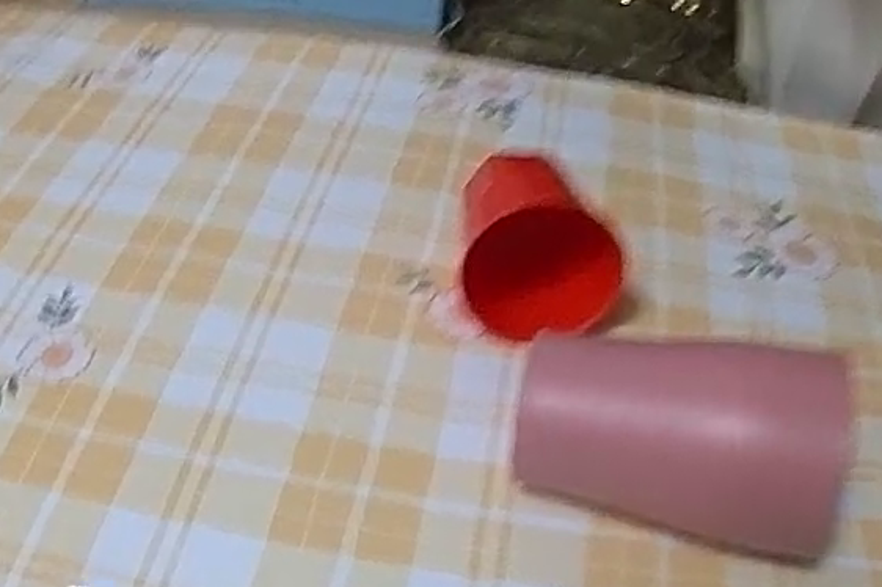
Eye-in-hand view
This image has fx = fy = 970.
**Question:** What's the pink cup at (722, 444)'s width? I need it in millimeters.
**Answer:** Roughly 63 millimeters.

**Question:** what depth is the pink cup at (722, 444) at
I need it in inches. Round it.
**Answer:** Maybe 11 inches.

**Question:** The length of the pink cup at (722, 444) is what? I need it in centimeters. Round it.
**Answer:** About 11 centimeters, I think.

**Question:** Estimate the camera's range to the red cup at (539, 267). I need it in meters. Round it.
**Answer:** The depth is 0.40 meters.

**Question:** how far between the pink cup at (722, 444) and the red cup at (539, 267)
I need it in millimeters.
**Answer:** roughly 133 millimeters

